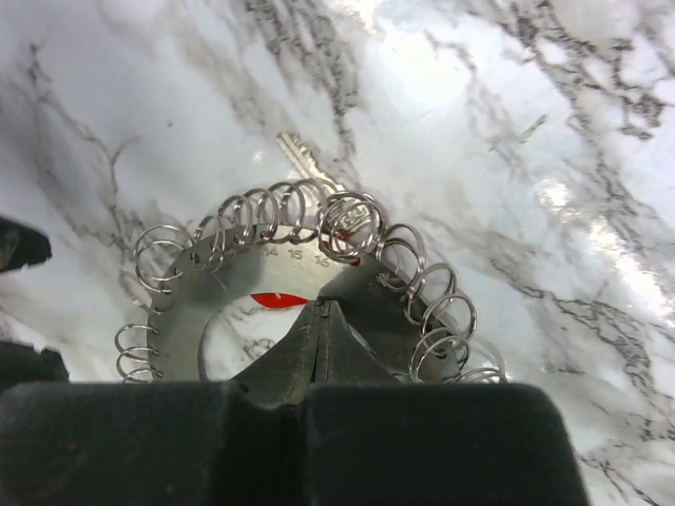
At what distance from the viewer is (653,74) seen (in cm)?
11.6

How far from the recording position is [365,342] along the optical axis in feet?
0.52

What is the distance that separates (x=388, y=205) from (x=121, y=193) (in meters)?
0.11

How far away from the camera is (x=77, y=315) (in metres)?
0.20

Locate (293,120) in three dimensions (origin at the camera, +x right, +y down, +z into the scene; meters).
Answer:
(-0.016, -0.047, 0.146)

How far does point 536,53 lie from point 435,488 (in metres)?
0.13

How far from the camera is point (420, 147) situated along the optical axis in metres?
0.14

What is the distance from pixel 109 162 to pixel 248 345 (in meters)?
0.10

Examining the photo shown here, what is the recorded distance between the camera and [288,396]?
6.8cm

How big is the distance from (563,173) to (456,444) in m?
0.12

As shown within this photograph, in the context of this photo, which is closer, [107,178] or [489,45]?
[489,45]

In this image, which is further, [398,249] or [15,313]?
[15,313]

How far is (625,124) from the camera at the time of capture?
12.0cm

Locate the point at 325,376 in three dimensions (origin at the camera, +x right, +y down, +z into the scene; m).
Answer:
(-0.003, 0.024, 0.081)

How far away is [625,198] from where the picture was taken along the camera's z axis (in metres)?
0.13

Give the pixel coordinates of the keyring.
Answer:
[200, 306]

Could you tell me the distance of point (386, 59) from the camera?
133mm

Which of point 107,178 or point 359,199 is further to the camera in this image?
point 107,178
